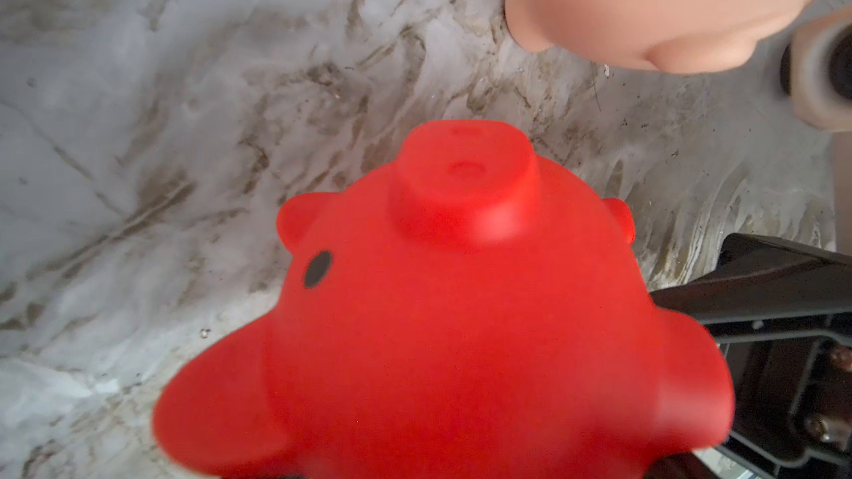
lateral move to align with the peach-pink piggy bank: Right 0.049m
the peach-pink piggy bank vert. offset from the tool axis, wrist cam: Up 0.101m
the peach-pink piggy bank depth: 0.085m
